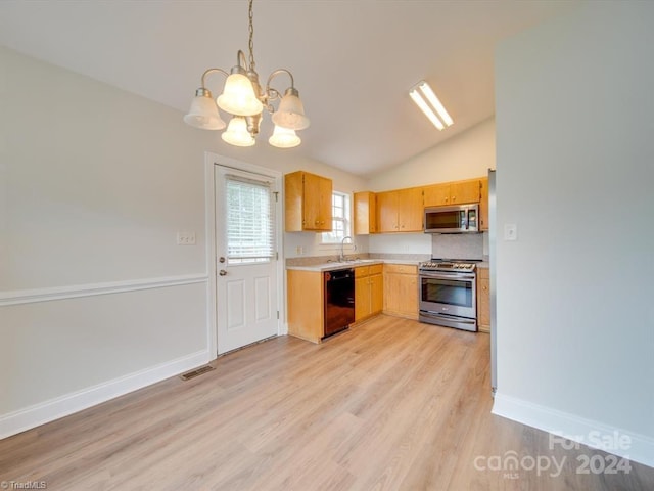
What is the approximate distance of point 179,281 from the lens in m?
2.57

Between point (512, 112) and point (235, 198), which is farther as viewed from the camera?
point (235, 198)

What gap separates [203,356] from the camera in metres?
2.75

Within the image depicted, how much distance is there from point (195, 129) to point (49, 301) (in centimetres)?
193

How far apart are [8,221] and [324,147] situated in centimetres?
319

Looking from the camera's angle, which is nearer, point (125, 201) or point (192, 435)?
point (192, 435)

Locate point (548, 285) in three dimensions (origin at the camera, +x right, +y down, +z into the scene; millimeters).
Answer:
(1548, 282, 1789)

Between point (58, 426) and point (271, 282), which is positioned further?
point (271, 282)

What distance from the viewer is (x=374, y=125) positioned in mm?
3402

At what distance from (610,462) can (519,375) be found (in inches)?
21.7

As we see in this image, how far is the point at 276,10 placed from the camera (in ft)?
5.70

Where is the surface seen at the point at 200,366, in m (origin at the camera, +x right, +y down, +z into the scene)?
(-1.33, 1.27, 2.69)

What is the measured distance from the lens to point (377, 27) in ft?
6.49

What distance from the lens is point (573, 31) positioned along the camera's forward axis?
173cm

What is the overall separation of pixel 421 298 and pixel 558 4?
11.1ft

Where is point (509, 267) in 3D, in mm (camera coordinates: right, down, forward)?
(1380, 166, 1934)

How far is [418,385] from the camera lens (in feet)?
7.50

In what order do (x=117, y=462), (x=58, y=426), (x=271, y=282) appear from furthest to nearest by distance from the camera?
(x=271, y=282) > (x=58, y=426) > (x=117, y=462)

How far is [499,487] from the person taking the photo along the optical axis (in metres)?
1.33

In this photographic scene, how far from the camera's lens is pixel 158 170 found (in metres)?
2.43

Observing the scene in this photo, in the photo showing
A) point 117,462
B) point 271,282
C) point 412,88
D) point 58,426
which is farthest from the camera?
point 271,282

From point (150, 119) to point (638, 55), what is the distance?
3634mm

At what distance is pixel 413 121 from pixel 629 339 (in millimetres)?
3035
